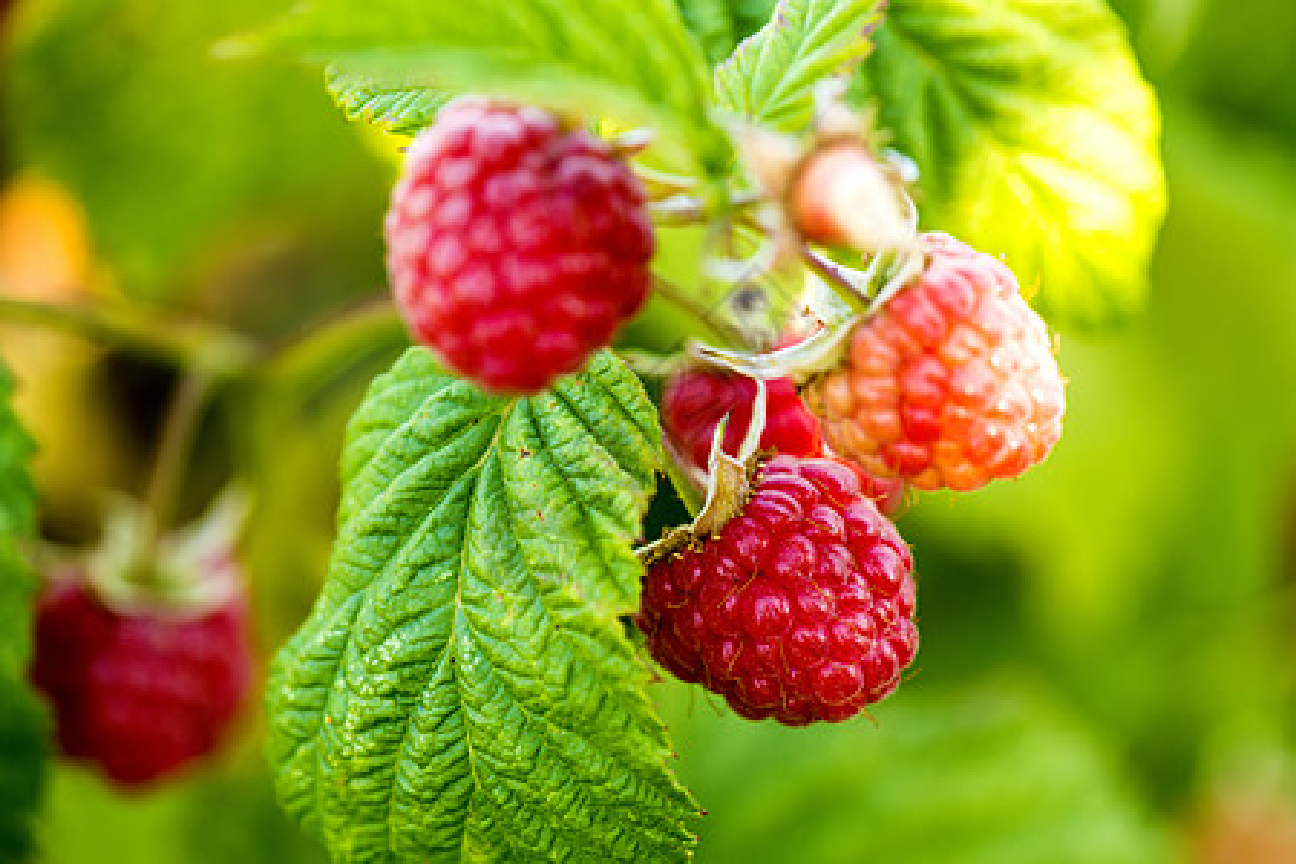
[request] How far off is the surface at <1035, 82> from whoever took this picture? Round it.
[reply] 0.19 m
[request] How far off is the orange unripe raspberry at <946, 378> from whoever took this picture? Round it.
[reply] 0.16 m
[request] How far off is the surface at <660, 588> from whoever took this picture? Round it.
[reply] 0.18 m
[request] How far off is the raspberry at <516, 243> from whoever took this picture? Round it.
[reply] 0.15 m
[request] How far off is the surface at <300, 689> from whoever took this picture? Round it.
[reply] 0.19 m
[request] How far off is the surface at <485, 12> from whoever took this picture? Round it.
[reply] 0.14 m
